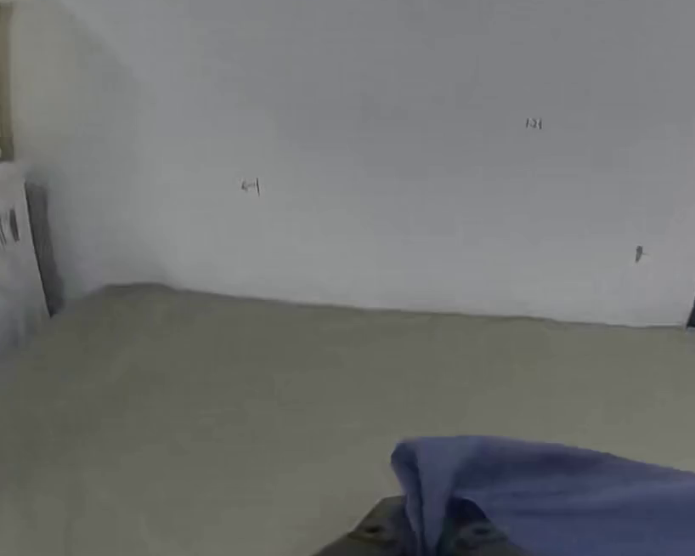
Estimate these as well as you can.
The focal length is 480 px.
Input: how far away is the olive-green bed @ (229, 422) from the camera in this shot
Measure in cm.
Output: It's 73.7 centimeters away.
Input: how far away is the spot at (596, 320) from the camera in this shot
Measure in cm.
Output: It's 114.7 centimeters away.
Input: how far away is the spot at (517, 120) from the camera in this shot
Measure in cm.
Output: It's 99.0 centimeters away.
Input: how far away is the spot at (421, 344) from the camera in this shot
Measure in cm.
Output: It's 98.7 centimeters away.
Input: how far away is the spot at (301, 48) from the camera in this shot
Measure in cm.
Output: It's 99.4 centimeters away.
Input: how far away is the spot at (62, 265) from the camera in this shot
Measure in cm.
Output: It's 126.9 centimeters away.
